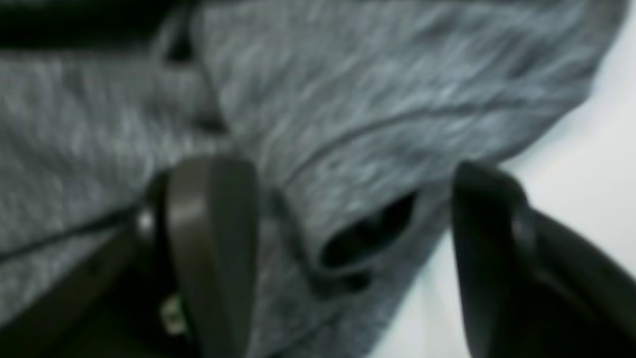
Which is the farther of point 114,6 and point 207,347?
point 114,6

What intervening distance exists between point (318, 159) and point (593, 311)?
0.215 ft

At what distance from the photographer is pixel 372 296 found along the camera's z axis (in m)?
0.144

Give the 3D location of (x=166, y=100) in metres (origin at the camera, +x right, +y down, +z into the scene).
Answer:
(-0.040, -0.021, 0.139)

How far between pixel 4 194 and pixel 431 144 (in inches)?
4.33

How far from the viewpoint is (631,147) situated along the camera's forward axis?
6.49 inches

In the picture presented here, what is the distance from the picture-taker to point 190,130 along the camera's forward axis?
0.459 feet

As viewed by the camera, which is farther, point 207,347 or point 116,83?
point 116,83

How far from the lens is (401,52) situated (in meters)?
0.129

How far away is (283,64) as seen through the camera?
0.402 ft

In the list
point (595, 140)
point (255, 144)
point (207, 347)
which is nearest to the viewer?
point (207, 347)

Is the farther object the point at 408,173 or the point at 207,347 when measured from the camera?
the point at 408,173

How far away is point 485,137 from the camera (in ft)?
0.452

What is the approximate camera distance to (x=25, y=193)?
13.1 centimetres

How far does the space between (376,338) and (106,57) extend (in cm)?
11.2

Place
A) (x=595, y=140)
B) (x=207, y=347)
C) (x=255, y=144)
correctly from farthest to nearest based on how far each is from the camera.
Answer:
(x=595, y=140) > (x=255, y=144) > (x=207, y=347)

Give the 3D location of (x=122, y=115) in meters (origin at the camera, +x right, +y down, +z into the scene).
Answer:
(-0.051, -0.016, 0.137)

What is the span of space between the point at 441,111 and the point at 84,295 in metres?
0.093

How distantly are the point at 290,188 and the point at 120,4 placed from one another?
0.223 ft

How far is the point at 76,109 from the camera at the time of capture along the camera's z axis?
13.6 cm

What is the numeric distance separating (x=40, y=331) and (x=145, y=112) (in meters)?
0.082

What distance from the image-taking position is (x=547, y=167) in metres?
0.162

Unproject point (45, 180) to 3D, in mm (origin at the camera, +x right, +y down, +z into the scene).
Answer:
(-68, 1, 131)
